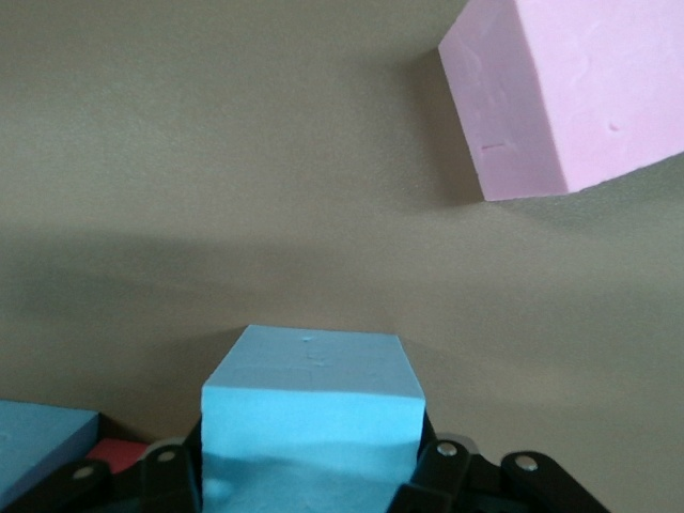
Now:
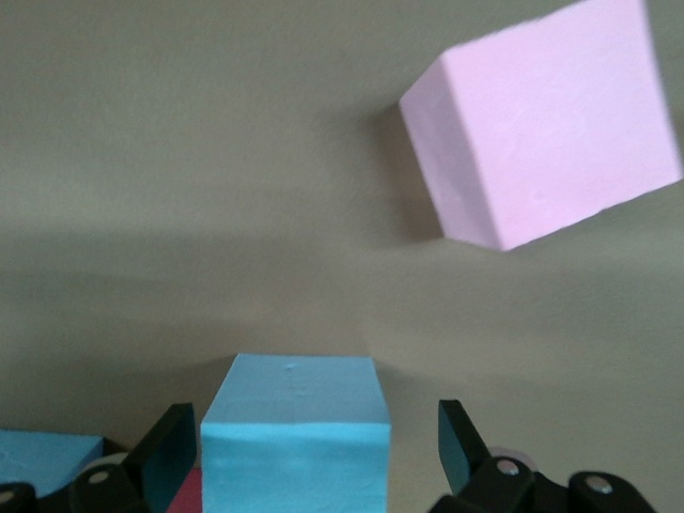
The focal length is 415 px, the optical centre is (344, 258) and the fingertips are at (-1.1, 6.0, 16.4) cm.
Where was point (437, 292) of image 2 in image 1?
[474, 263]
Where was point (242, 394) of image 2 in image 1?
[252, 361]
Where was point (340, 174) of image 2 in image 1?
[369, 127]
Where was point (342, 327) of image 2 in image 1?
[366, 300]
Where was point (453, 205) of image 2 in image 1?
[498, 158]
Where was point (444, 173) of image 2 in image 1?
[489, 120]
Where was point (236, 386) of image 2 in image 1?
[246, 353]
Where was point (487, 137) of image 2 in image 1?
[553, 56]
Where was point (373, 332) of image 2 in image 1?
[401, 307]
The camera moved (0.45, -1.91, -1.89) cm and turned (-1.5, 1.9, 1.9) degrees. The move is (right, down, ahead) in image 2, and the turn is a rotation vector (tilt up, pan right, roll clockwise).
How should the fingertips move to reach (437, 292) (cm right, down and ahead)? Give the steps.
In image 1: (474, 263)
Lens distortion: small
Corrected for the turn = (474, 263) rotated by (1.5, -1.9, -1.9) degrees = (459, 248)
Shift in y = 248 - 292 = -44 px
Pixels from centre = 248 - 258 = -10 px
Depth = (focal length * move down - pixels from centre * move ahead) / shift = (415 * (-1.91) - (-10) * (-1.89)) / (-44) = (-792.65 - 18.9) / (-44) = -811.55 / (-44) = 18.4 cm
Right of the camera = (x - centre x) * depth / focal length = (437 - 344) * 18.4 / 415 = 4.1 cm
Down from the camera = (y - centre y) * depth / focal length = (292 - 258) * 18.4 / 415 = 1.5 cm
From the fingertips = (right, down, depth) - fingertips = (4.1, 1.5, 18.4) - (-1.1, 6.0, 16.4) = (5.2, -4.5, 2.0) cm
Between the fingers? no
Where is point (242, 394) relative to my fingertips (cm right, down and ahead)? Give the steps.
In image 1: (252, 361)
Lens distortion: small
Corrected for the turn = (252, 361) rotated by (1.5, -1.9, -1.9) degrees = (241, 354)
Shift in y = 354 - 394 = -40 px
Pixels from centre = 354 - 258 = 96 px
Depth = (focal length * move down - pixels from centre * move ahead) / shift = (415 * (-1.91) - 96 * (-1.89)) / (-40) = (-792.65 - (-181.44)) / (-40) = -611.21 / (-40) = 15.3 cm
Right of the camera = (x - centre x) * depth / focal length = (242 - 344) * 15.3 / 415 = -3.8 cm
Down from the camera = (y - centre y) * depth / focal length = (394 - 258) * 15.3 / 415 = 5.0 cm
From the fingertips = (right, down, depth) - fingertips = (-3.8, 5.0, 15.3) - (-1.1, 6.0, 16.4) = (-2.7, -1.0, -1.1) cm
Between the fingers? maybe
